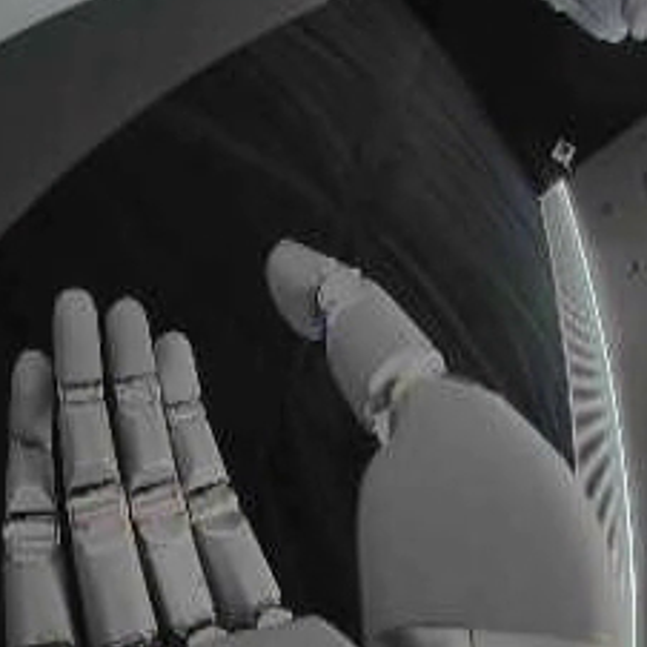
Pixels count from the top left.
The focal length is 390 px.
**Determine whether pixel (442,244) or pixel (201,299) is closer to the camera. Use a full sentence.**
Of the two, pixel (442,244) and pixel (201,299), the one nearest the camera is pixel (201,299).

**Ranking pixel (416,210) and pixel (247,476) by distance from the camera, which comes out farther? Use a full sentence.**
Looking at pixel (416,210) and pixel (247,476), the one further back is pixel (416,210).

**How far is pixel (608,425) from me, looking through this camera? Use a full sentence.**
The range from the camera to pixel (608,425) is 5.4ft.

